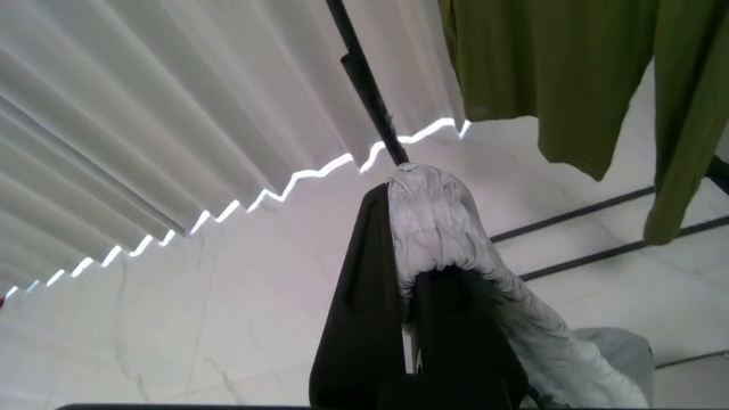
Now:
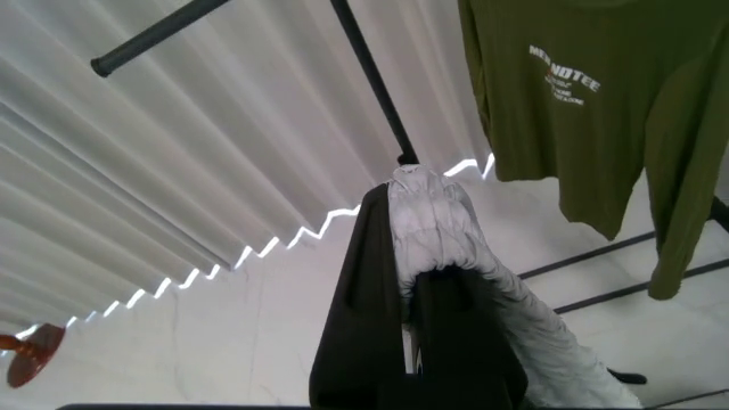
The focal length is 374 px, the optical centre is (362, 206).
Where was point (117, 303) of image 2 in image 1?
[62, 272]
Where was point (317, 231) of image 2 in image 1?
[279, 193]
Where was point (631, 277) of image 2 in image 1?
[617, 238]
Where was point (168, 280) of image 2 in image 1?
[118, 248]
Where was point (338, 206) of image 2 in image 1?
[303, 167]
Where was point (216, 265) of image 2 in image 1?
[171, 231]
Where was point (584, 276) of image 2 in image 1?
[568, 236]
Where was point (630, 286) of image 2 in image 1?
[617, 247]
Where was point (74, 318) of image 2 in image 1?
[15, 288]
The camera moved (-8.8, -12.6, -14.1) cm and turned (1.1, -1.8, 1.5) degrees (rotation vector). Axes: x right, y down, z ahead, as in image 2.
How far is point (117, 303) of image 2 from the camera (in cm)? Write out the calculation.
Same point in image 1: (62, 272)
Lens distortion: small
With the camera's turn undone = (62, 272) rotated by (-1.1, 1.8, -1.5) degrees = (82, 285)
Parallax in x = 82 - 117 = -35 px
Pixels from centre = 82 - 362 = -280 px
Depth = (focal length * move right - pixels from centre * move ahead) / parallax = (374 * (-8.8) - (-280) * (-14.1)) / (-35) = (-3291.2 - 3948) / (-35) = -7239.2 / (-35) = 206.8 cm
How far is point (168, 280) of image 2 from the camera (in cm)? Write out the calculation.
Same point in image 1: (118, 248)
Lens distortion: small
With the camera's turn undone = (118, 248) rotated by (-1.1, 1.8, -1.5) degrees = (135, 261)
Parallax in x = 135 - 168 = -33 px
Pixels from centre = 135 - 362 = -227 px
Depth = (focal length * move right - pixels from centre * move ahead) / parallax = (374 * (-8.8) - (-227) * (-14.1)) / (-33) = (-3291.2 - 3200.7) / (-33) = -6491.9 / (-33) = 196.7 cm
